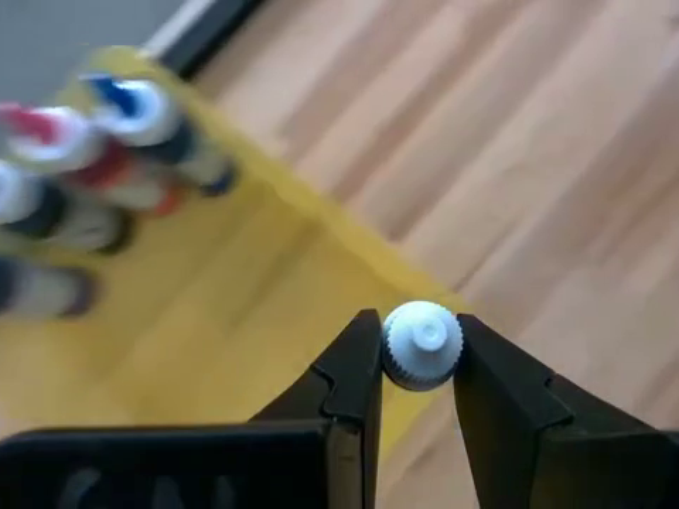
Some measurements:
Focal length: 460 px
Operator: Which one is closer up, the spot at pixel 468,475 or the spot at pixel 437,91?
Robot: The spot at pixel 468,475.
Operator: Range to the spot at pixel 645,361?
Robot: Roughly 25.7 cm.
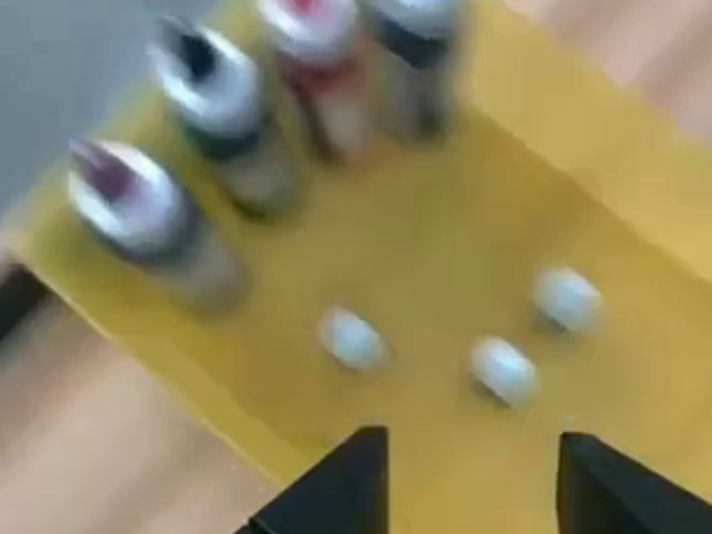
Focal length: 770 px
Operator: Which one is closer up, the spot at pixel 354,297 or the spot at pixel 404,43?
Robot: The spot at pixel 404,43.
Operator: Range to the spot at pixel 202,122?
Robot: Roughly 25.8 cm.
